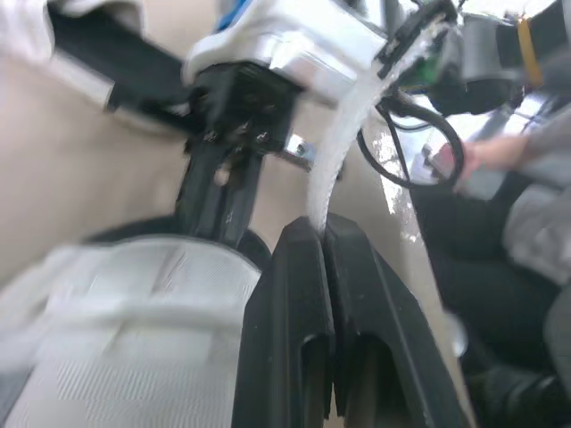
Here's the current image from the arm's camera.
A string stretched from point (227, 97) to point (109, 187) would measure 112 millimetres.
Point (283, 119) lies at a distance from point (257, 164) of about 28 millimetres.
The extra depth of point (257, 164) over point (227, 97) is 24 millimetres.
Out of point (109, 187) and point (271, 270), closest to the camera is point (271, 270).
